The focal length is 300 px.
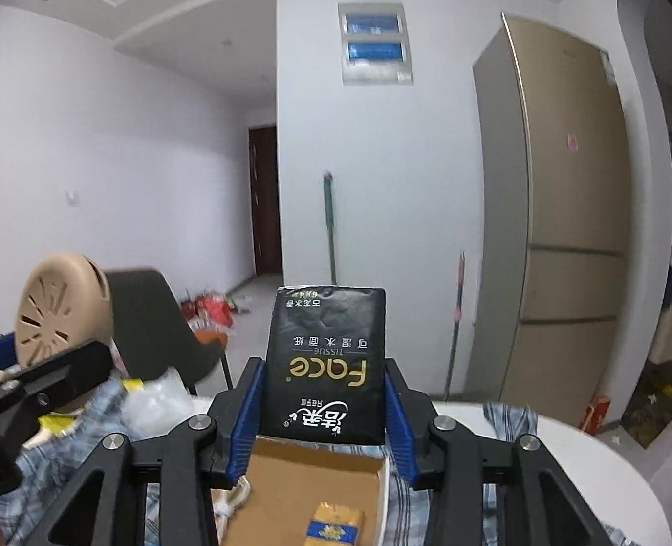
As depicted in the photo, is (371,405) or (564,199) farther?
(564,199)

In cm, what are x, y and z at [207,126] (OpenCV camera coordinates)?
(-135.9, -160.9, 276.0)

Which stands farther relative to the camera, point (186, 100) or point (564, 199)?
point (186, 100)

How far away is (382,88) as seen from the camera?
3.838 ft

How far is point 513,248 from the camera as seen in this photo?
3.048 feet

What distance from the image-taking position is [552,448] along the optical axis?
31.9 centimetres

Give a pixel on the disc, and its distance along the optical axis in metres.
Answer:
(62,311), 0.089 metres

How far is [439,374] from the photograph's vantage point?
144.4 cm

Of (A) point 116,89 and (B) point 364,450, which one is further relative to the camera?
(A) point 116,89

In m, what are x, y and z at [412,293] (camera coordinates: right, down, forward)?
(0.358, 0.091, 1.370)

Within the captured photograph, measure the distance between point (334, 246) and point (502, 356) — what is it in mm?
863

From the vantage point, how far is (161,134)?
2.021 metres

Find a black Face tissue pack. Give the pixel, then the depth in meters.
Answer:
(327, 362), 0.105 meters

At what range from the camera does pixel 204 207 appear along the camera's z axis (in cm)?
286.2

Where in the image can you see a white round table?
(588, 455)

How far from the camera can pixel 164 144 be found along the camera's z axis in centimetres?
209.6

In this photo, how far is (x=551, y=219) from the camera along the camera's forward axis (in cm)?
75.8

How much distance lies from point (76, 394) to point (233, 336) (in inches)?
99.59

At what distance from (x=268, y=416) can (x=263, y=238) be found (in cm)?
419.1

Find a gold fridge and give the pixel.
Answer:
[568,205]

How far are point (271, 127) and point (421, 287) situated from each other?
3413 millimetres

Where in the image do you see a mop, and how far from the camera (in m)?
(329, 225), 1.325 m
